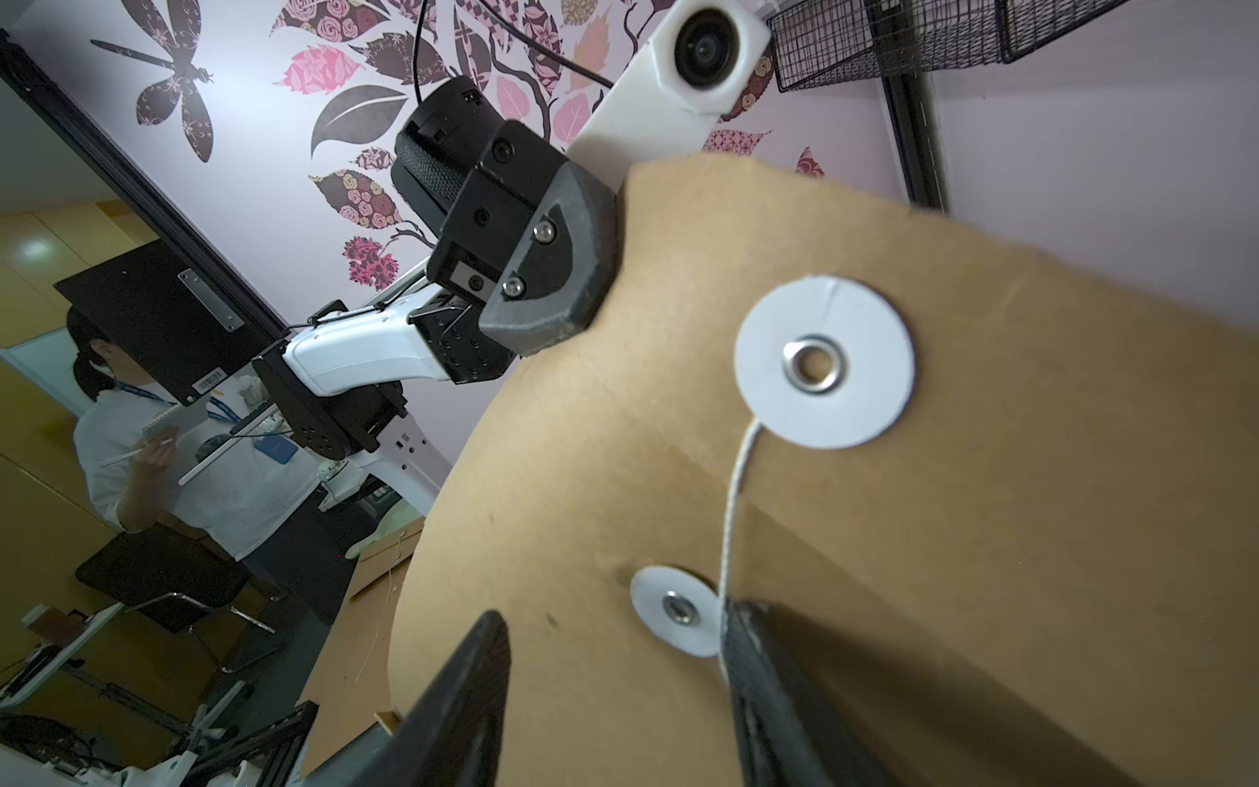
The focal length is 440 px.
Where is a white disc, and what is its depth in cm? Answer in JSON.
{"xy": [828, 313], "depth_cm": 6.9}
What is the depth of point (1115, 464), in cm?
5.4
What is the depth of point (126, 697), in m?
2.094
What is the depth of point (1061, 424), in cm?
5.6
